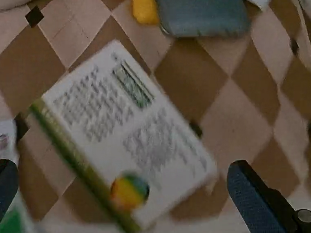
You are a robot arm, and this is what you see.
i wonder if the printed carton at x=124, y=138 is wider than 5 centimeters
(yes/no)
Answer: yes
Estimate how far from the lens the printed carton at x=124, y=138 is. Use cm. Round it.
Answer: 14 centimeters
